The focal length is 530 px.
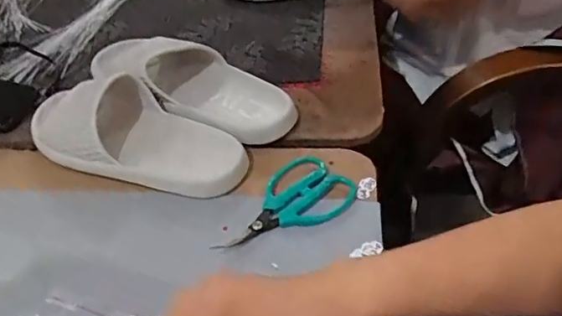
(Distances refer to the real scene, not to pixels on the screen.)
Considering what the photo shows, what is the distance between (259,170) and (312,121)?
0.330 feet

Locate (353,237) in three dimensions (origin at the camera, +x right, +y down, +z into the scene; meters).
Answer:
(0.067, 0.074, 0.486)

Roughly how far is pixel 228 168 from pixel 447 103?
443mm

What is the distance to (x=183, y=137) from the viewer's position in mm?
588

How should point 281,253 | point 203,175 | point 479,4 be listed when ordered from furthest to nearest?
1. point 479,4
2. point 203,175
3. point 281,253

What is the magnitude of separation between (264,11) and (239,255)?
488 millimetres

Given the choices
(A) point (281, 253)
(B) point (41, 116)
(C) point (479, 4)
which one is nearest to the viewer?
(A) point (281, 253)

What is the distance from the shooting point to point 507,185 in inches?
38.38

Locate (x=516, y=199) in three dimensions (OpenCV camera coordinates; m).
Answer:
(0.447, 0.078, 0.995)

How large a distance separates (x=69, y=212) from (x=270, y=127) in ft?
0.754

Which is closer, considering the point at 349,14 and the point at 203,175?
the point at 203,175

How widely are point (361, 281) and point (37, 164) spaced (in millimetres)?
459

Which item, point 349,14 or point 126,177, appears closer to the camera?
point 126,177

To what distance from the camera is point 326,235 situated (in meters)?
0.489

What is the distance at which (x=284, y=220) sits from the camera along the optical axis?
50.4 cm

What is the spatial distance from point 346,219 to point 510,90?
1.424 ft

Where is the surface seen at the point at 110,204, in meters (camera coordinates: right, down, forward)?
(-0.175, 0.048, 0.542)

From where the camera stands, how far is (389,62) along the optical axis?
3.201ft

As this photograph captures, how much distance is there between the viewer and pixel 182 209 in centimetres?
53.2

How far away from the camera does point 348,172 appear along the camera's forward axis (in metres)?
0.558

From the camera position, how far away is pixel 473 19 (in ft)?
2.590

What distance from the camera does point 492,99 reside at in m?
0.809
